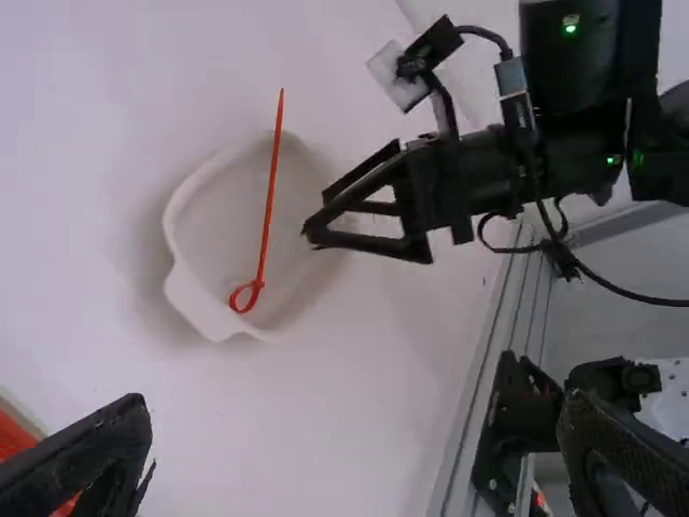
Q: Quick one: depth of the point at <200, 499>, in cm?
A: about 28.1 centimetres
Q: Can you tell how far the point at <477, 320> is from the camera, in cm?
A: about 62.8 centimetres
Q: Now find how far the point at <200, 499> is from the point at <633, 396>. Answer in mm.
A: about 385 millimetres
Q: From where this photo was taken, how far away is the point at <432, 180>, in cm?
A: about 24.0 centimetres
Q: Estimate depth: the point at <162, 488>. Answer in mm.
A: about 266 millimetres
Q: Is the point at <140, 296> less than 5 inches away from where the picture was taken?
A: no
